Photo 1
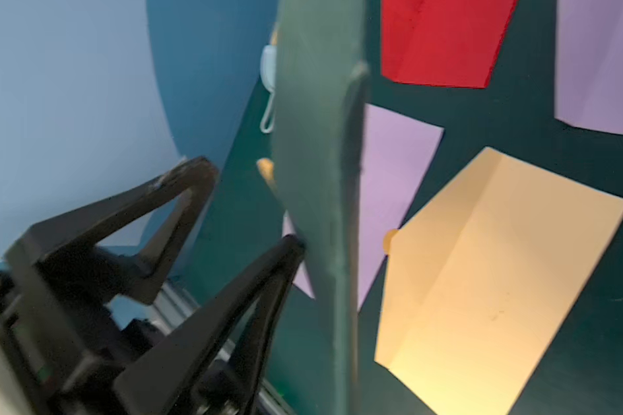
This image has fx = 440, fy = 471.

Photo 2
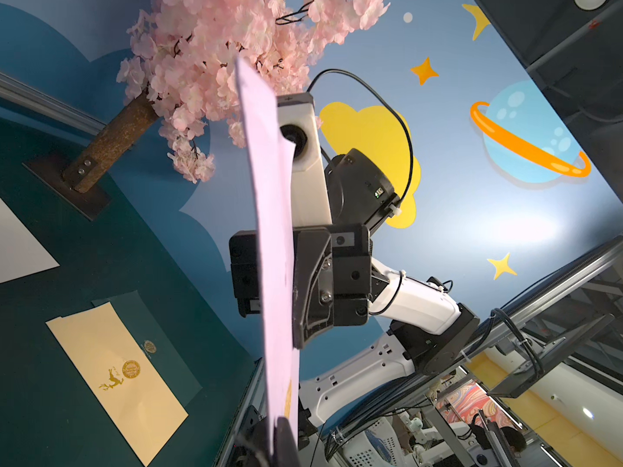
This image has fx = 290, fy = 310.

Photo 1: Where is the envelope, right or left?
right
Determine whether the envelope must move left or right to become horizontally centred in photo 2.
right
